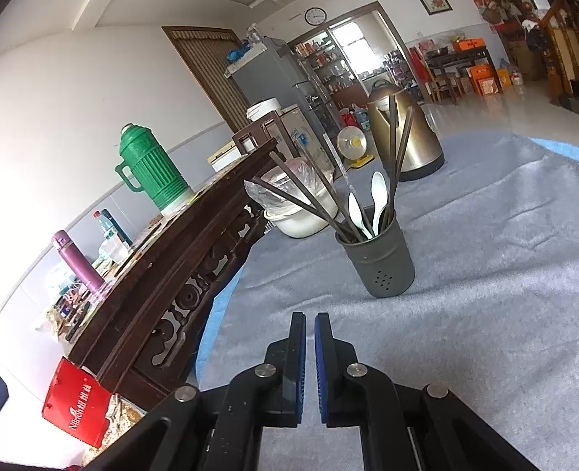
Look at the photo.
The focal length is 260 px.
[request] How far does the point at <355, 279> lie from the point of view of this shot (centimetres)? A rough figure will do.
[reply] About 38 centimetres from the camera.
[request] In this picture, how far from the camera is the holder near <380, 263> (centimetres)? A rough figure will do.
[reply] Its depth is about 28 centimetres.
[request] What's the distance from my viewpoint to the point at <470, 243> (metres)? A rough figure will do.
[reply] Around 0.29 metres.
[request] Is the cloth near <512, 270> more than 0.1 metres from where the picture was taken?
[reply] Yes
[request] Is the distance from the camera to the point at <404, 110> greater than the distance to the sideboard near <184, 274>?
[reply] No
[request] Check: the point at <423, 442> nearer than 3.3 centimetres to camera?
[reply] No
